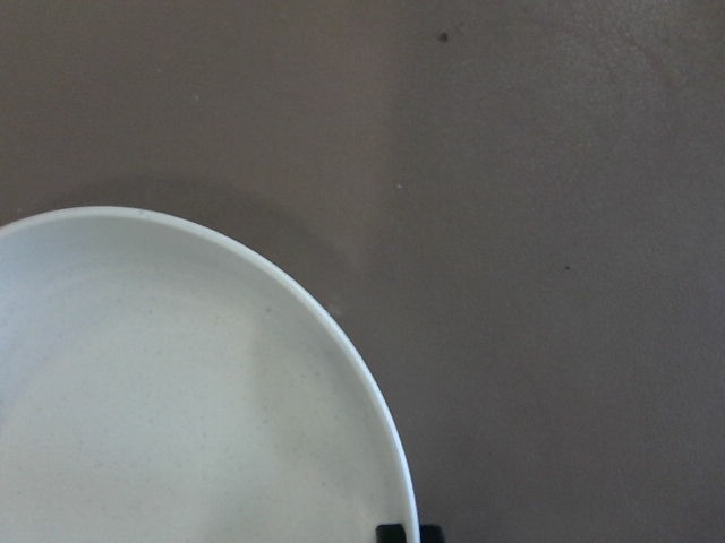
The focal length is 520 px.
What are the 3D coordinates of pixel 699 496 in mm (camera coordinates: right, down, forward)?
(95, 64, 148)

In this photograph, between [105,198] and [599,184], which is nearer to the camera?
[599,184]

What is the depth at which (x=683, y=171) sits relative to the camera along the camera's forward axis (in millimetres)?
150

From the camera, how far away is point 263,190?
0.17m

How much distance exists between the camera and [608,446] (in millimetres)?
153

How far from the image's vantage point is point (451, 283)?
16.2cm

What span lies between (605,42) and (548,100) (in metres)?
0.02

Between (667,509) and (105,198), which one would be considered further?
(105,198)

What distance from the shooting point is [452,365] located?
0.532ft

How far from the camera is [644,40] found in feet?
0.50

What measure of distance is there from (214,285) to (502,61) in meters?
0.11

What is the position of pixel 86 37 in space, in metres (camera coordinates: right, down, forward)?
(-0.101, -0.085, 0.190)

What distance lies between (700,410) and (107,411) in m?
0.18

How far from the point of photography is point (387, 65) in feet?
0.55

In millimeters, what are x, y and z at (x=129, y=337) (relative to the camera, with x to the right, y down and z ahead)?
(-77, 22, 173)

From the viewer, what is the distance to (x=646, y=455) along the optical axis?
151 millimetres

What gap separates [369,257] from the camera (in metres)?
0.17

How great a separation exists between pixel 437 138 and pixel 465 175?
0.048ft

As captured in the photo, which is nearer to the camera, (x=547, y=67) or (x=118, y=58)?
(x=547, y=67)

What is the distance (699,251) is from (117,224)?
0.17 metres

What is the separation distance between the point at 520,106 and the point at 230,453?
0.464ft
